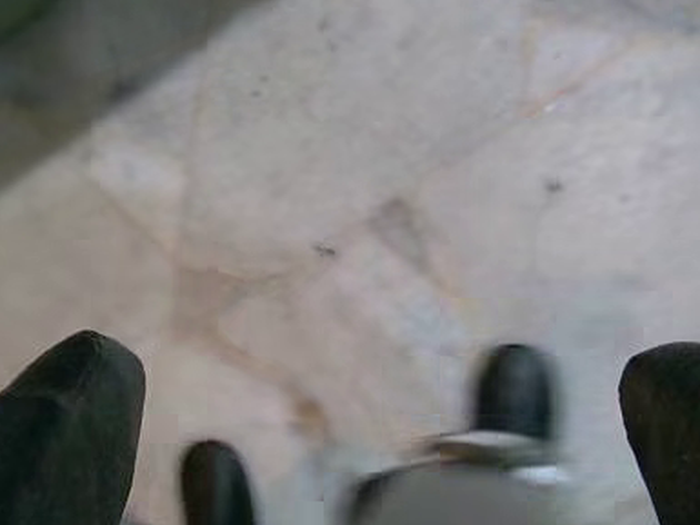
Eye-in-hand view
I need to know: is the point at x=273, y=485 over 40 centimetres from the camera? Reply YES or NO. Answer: YES
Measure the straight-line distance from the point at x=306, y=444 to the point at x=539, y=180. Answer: around 30.7 centimetres
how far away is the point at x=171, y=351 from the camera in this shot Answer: around 69.7 centimetres
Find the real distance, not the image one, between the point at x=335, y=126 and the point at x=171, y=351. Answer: around 26.1 centimetres
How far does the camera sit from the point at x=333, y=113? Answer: around 68.0 centimetres
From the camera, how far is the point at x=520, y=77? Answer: around 64.5 centimetres
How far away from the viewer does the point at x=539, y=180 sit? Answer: around 63.4 centimetres
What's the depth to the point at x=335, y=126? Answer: around 67.8 centimetres
